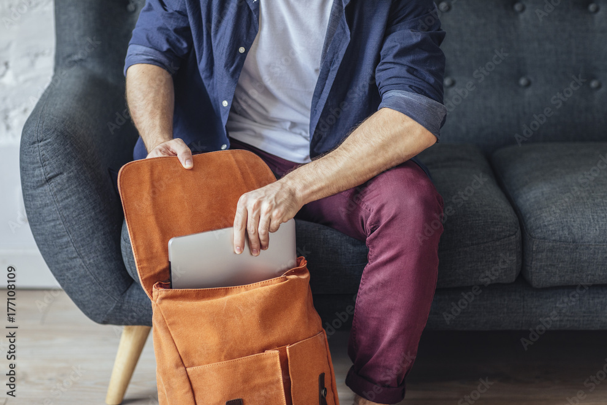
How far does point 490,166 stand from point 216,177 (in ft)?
2.89

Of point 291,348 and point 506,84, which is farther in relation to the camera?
point 506,84

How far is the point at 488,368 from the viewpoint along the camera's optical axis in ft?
4.06

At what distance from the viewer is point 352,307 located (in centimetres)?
107

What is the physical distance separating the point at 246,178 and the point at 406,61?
15.4 inches

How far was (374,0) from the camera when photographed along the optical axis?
1042 millimetres

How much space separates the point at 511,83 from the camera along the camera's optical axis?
1.55 m

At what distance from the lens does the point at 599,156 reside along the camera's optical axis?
4.34 feet

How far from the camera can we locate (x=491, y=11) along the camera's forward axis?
1.53 metres

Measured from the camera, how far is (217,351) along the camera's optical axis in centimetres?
77

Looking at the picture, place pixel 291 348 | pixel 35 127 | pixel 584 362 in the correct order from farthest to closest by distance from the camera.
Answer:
pixel 584 362 → pixel 35 127 → pixel 291 348

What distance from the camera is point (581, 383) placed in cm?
118

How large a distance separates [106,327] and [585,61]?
160cm

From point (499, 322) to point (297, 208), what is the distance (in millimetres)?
528

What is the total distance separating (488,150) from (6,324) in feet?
4.97

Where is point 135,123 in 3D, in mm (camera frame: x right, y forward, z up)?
(-358, 1095, 168)

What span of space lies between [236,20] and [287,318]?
2.04 ft

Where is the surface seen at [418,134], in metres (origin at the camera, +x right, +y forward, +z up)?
(0.21, 0.96, 0.13)

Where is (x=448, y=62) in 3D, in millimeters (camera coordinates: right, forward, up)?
(441, 1558, 426)

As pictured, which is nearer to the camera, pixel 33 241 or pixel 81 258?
pixel 81 258

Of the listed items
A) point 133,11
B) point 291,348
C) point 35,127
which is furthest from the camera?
point 133,11

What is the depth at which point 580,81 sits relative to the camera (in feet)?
5.06

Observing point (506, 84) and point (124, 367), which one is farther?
point (506, 84)
